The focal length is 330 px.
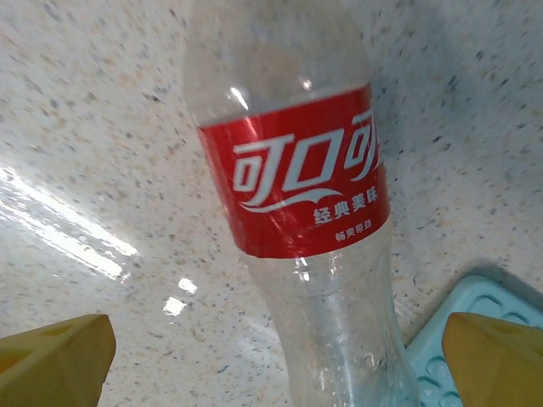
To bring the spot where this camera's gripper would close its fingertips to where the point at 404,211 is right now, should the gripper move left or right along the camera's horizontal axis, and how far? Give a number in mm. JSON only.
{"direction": "right", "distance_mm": 65}

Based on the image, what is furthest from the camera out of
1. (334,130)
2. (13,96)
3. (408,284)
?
(408,284)

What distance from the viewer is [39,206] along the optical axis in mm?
156

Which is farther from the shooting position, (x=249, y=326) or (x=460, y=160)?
(x=249, y=326)

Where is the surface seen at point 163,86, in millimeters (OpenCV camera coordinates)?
(-47, -52, 142)

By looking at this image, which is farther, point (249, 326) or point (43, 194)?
point (249, 326)

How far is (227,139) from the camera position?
0.312 ft

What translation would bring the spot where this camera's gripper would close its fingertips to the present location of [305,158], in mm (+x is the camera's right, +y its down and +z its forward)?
(8, -48, 1)

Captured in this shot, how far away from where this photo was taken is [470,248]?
0.582 feet

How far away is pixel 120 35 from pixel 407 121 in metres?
0.13

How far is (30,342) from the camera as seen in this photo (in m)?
0.07

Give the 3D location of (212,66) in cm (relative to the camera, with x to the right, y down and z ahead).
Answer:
(-2.6, -6.0, 14.1)

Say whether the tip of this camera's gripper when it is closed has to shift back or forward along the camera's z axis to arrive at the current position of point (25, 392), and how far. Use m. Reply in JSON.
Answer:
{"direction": "back", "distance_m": 0.030}

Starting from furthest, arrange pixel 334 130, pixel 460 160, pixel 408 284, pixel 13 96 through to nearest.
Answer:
pixel 408 284
pixel 460 160
pixel 13 96
pixel 334 130

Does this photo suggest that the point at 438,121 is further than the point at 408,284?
No

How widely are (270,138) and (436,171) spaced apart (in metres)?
0.11

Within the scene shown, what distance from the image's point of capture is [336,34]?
0.14 meters

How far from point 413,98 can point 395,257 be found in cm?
8.1

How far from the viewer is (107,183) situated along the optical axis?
154mm

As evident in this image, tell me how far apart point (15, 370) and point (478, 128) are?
188mm

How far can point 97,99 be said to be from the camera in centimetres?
14.2

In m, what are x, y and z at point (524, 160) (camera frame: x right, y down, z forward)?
(0.125, -0.023, 0.164)

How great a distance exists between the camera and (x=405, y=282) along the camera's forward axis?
182 mm

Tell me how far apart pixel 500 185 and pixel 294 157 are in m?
0.13

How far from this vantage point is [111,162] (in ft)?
0.50

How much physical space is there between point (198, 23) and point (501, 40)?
132 mm

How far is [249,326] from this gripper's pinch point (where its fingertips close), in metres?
0.10
